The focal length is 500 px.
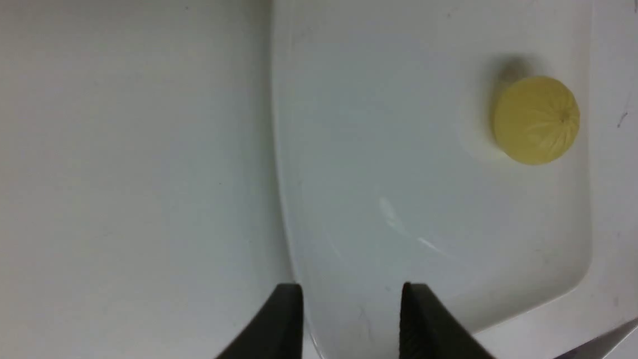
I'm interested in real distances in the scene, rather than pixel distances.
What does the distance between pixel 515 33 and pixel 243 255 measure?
0.220m

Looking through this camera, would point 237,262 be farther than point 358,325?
No

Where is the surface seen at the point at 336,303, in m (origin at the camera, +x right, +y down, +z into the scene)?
(0.009, 0.067, 0.270)

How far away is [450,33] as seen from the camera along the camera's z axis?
0.961ft

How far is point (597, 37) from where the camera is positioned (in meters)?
0.372

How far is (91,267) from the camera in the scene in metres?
0.212

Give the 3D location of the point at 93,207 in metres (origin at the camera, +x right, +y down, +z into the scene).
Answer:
(-0.093, 0.012, 0.211)

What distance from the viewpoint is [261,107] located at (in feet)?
0.795

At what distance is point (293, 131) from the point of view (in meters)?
0.248

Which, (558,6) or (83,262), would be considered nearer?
(83,262)

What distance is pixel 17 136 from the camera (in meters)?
0.196

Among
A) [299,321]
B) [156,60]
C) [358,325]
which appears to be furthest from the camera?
[358,325]

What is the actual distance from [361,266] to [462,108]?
4.49 inches

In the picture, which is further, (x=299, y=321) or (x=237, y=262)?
(x=237, y=262)

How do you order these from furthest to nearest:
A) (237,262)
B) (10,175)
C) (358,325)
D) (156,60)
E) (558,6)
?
(558,6) > (358,325) > (237,262) > (156,60) > (10,175)

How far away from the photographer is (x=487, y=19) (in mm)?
307

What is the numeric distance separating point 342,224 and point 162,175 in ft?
0.313

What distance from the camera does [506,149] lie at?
305 millimetres

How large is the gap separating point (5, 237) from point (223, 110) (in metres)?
0.100

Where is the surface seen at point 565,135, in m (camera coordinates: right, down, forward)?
(0.146, -0.026, 0.295)

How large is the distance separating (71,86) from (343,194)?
0.135m

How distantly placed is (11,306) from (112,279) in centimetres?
3.7

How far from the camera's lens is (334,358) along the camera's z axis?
273 mm
